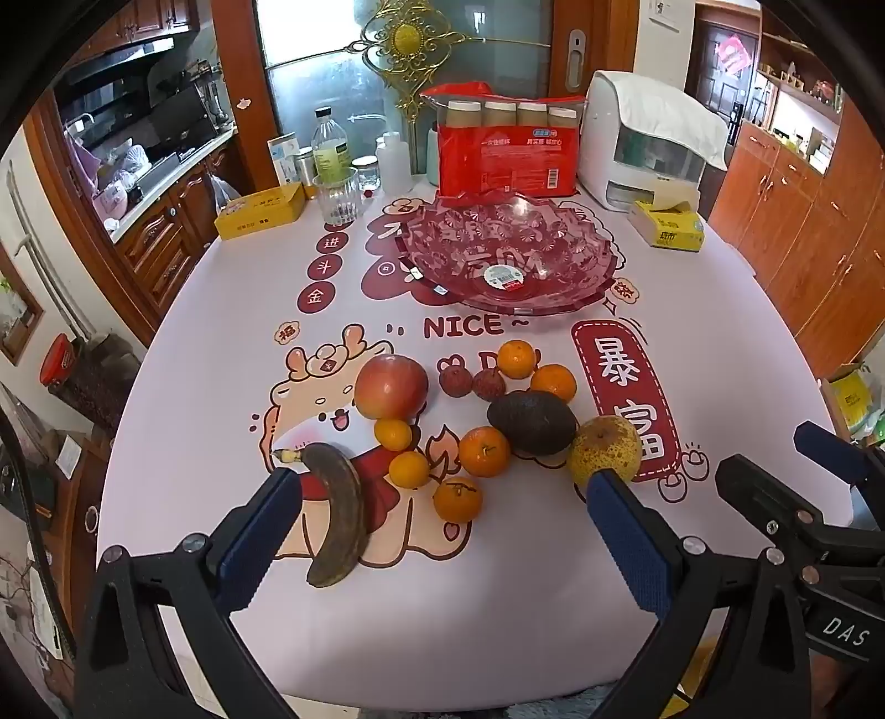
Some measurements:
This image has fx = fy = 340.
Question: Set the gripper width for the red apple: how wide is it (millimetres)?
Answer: 65 mm

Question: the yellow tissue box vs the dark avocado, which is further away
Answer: The yellow tissue box

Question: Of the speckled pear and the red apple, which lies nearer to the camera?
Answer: The speckled pear

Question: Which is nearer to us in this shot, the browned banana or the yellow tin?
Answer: The browned banana

